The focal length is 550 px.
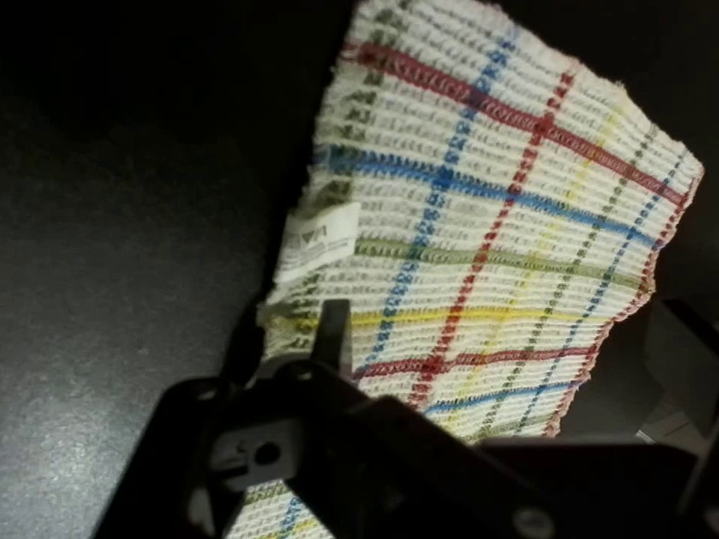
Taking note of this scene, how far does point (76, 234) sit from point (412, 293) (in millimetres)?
118

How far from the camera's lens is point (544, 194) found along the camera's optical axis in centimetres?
23.4

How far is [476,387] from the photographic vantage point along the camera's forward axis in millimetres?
282

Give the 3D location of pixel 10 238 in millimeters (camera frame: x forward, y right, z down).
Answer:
(126, -76, -7)

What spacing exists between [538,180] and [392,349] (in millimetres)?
93

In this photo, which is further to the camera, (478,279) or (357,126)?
(478,279)

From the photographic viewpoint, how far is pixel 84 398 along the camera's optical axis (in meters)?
0.156

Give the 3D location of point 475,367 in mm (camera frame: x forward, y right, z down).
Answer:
(270, 58, 49)

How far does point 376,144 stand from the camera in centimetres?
16.9

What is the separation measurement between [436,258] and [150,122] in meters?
0.113

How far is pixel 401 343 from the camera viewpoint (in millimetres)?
223

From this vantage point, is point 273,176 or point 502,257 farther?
point 502,257

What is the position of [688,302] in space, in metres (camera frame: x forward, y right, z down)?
(0.428, 0.267, 0.027)

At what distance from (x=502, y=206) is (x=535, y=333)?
0.104 meters

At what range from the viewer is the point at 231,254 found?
0.530 ft

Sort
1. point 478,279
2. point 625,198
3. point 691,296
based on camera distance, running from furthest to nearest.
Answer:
point 691,296
point 625,198
point 478,279

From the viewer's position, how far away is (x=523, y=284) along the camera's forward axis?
0.845 feet

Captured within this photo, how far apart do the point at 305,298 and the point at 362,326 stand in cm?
2.9

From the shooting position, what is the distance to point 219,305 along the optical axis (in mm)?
168

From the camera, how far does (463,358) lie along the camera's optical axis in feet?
0.856

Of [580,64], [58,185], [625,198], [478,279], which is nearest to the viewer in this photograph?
[58,185]

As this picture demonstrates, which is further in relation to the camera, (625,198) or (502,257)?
(625,198)

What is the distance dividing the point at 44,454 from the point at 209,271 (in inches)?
2.62
